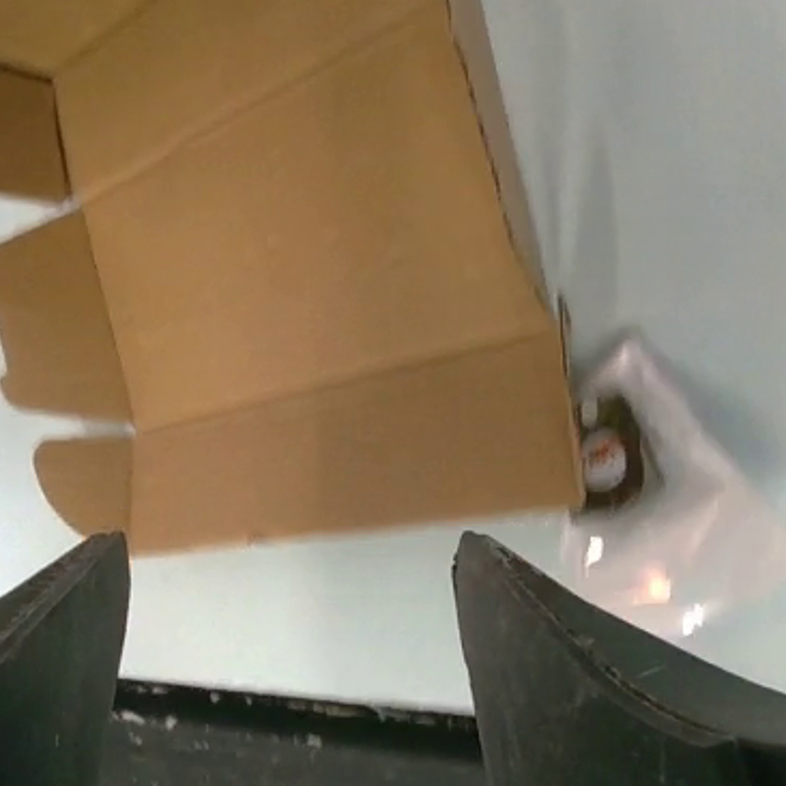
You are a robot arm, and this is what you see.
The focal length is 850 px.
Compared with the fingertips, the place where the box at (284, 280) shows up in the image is higher.
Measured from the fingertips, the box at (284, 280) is 149 mm away.
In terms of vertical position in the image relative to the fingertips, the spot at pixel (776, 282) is further up.
